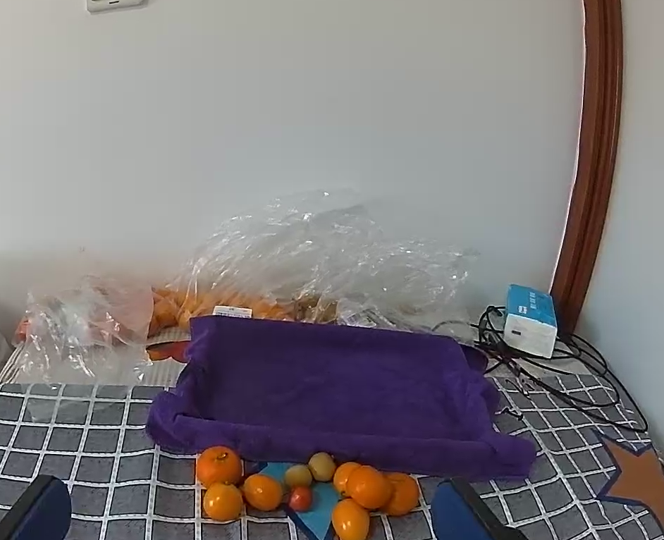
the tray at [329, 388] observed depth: 502 millimeters.
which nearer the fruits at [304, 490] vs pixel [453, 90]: The fruits at [304, 490].
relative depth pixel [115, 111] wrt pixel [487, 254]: -204 millimeters.
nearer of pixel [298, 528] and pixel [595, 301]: Pixel [298, 528].
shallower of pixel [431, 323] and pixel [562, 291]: Pixel [431, 323].
